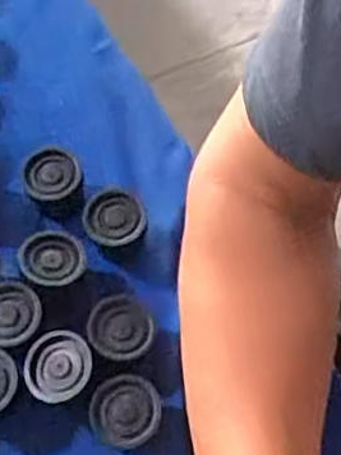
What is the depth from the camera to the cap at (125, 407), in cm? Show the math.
Edge pixels: (125, 374), (125, 450)
True size parallel to the image plane ~ 3.9 cm
Apparent size = 450 - 374 = 76 px
Focal length ~ 750 px
Distance from the camera = focal length * true size / apparent size = 750 * 3.9 / 76 = 38.5 cm
